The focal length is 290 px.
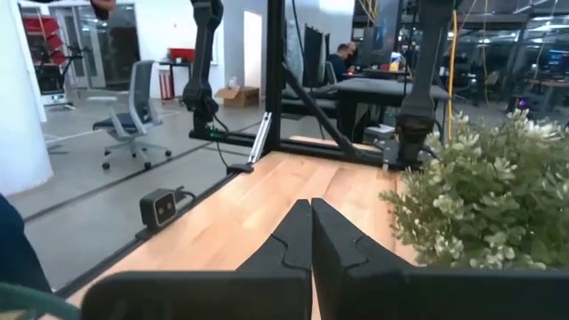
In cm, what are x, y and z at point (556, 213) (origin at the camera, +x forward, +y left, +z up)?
(18.8, -18.2, -3.4)

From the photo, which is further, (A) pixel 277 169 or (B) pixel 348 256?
(A) pixel 277 169

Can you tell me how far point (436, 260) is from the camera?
0.711 ft

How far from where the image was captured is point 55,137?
3547 mm

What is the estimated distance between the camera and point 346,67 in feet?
15.562

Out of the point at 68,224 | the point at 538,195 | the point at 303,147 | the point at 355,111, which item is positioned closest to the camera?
the point at 538,195

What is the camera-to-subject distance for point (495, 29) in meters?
5.045

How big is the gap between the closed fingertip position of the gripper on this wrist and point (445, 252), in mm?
155

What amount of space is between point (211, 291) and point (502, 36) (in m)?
6.741

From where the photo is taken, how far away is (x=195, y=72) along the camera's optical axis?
837 millimetres

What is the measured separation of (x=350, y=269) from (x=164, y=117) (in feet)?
17.478

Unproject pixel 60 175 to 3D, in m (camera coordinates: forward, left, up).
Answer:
(2.607, 2.028, -0.126)

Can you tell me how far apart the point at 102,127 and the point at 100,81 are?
12.613 feet

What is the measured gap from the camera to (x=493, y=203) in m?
0.203

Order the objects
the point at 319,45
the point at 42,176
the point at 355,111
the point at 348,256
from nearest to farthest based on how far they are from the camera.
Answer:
the point at 348,256 < the point at 355,111 < the point at 42,176 < the point at 319,45

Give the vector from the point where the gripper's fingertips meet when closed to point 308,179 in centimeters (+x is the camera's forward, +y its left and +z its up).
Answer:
(53.6, -5.0, -2.0)

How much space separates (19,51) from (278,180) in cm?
265.2

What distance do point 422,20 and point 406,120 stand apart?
223 millimetres

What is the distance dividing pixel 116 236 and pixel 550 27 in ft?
22.341

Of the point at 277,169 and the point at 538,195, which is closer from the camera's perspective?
the point at 538,195

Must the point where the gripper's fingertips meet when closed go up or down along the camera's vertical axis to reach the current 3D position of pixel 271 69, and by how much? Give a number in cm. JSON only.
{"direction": "up", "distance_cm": 25.6}

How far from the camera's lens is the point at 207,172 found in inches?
111.17

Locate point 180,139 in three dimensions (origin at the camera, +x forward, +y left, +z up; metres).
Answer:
(3.840, 1.347, 0.302)

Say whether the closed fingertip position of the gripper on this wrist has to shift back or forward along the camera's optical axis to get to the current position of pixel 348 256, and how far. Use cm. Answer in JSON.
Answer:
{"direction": "back", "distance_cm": 4.5}

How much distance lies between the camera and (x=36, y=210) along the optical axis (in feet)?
6.722

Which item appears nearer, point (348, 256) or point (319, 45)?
point (348, 256)

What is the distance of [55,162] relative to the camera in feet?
9.490
